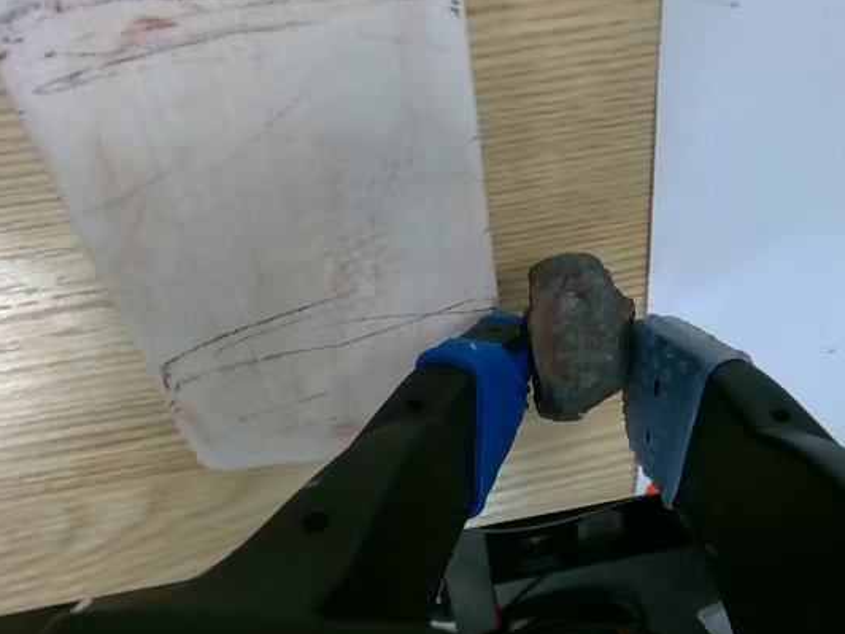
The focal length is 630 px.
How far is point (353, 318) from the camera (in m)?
0.111
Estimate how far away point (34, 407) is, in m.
0.122
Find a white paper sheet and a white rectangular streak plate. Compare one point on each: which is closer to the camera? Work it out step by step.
White paper sheet: at (836, 166), depth: about 12.2 cm
White rectangular streak plate: at (264, 183), depth: about 9.6 cm
Compare the depths: 9.6 < 12.2
Closer: white rectangular streak plate
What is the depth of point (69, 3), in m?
0.079
